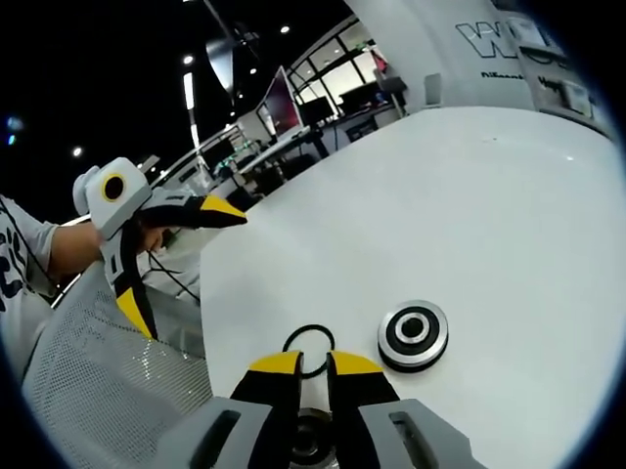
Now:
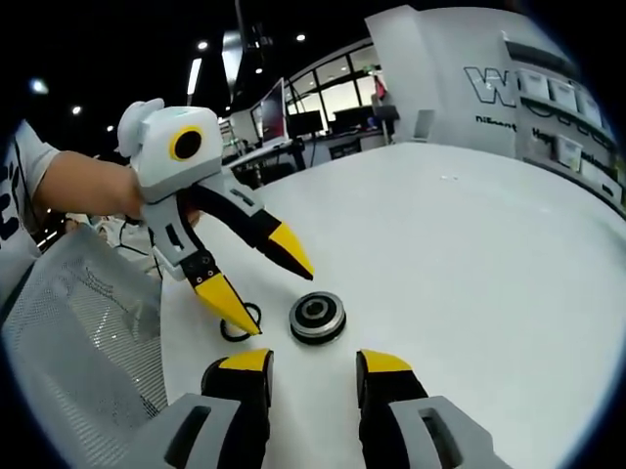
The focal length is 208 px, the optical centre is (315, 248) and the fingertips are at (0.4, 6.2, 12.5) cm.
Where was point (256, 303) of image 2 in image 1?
[325, 325]
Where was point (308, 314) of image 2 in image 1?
[405, 336]
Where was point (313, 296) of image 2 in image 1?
[406, 310]
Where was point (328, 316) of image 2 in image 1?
[430, 334]
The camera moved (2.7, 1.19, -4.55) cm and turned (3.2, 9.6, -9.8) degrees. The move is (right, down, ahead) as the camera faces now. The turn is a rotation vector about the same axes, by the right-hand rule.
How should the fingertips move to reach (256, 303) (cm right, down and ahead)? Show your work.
In image 1: (325, 325)
Lens distortion: small
With the camera's turn undone = (325, 325) rotated by (-3.2, -9.6, 9.8) degrees = (275, 337)
Parallax in y = 337 − 303 = 34 px
Pixels from centre = 337 − 248 = 89 px
Depth = (focal length × move down − pixels from centre × move ahead) ÷ parallax = (208 × 1.19 − 89 × (-4.55)) ÷ 34 = (247.52 − (-404.95)) ÷ 34 = 652.47 ÷ 34 = 19.2 cm
Right of the camera ≈ -5.7 cm
Down from the camera ≈ 5.4 cm
Offset = (right, down, depth) − fingertips = (-5.7, 5.4, 19.2) − (0.4, 6.2, 12.5) = (-6.1, -0.8, 6.7) cm
Between the fingers? no
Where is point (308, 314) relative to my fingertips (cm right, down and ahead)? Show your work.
In image 1: (405, 336)
Lens distortion: too large to triangulate
Depth ≈ 14.6 cm
Right of the camera ≈ -0.5 cm
Down from the camera ≈ 4.8 cm
Offset = (right, down, depth) − fingertips = (-0.5, 4.8, 14.6) − (0.4, 6.2, 12.5) = (-0.9, -1.4, 2.1) cm
Between the fingers? no
